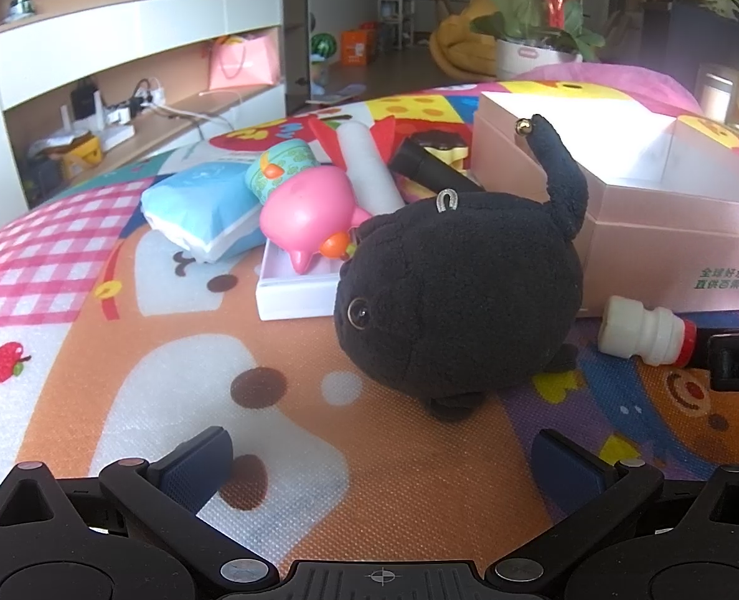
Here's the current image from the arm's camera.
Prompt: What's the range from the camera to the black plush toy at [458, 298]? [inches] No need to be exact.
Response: ~5 inches.

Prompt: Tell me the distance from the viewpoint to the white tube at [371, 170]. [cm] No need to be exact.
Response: ~27 centimetres.

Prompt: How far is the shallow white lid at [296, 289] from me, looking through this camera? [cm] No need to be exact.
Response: ~21 centimetres.

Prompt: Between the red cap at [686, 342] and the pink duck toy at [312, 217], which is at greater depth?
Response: The pink duck toy.

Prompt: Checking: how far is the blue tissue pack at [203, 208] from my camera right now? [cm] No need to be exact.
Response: ~24 centimetres.

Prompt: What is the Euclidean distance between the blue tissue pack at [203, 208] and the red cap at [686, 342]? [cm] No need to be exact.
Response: ~24 centimetres.

